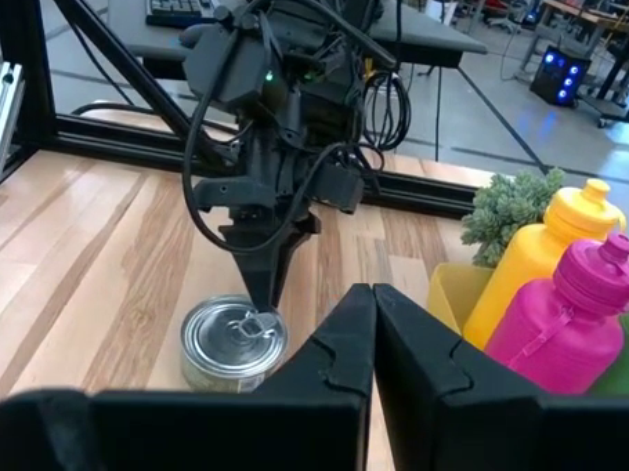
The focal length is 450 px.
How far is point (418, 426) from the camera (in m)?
0.069
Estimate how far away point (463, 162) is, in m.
2.960
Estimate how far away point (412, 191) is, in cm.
65.8
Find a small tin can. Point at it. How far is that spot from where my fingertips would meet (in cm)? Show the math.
Where the fingertips would meet: at (372, 301), depth ≈ 10.9 cm
Small tin can: at (235, 339), depth ≈ 36.2 cm
Ahead = object depth − fingertip depth = 36.2 − 10.9 = 25.3 cm
Right of the fingertips ≈ -8.6 cm
Down from the fingertips ≈ 7.4 cm
Straight-line distance = √(ahead² + right² + down²) = √(25.3² + (-8.6)² + 7.4²) = 27.7 cm
